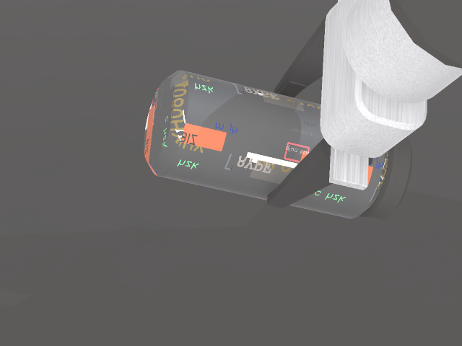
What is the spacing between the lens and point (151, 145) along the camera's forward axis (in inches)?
35.02

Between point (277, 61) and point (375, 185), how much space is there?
15.23 inches

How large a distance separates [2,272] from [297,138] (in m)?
0.212

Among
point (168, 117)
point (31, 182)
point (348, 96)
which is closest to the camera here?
point (348, 96)

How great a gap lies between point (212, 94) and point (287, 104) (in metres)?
0.047

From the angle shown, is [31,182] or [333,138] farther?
[31,182]

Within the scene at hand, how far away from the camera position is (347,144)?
2.614 ft

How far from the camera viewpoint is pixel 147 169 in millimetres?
1095

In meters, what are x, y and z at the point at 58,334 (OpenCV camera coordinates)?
(-0.098, 0.092, 0.900)

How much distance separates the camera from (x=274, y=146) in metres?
0.878

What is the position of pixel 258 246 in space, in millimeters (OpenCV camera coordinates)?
(17, 46, 991)

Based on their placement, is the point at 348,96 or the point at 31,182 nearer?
the point at 348,96

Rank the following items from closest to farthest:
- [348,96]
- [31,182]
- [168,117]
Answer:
[348,96] < [168,117] < [31,182]

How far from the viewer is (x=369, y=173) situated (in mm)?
897

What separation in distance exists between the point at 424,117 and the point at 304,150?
0.382 feet

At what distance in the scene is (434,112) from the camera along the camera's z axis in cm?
117.5

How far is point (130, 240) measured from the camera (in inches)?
39.41

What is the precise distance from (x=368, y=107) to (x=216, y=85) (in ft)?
0.441

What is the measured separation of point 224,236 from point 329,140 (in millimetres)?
218

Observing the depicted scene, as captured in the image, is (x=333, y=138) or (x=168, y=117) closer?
(x=333, y=138)

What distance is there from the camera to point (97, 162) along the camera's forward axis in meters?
1.106

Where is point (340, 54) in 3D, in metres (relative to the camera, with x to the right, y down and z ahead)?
(0.055, -0.060, 0.800)

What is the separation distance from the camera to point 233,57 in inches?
50.47
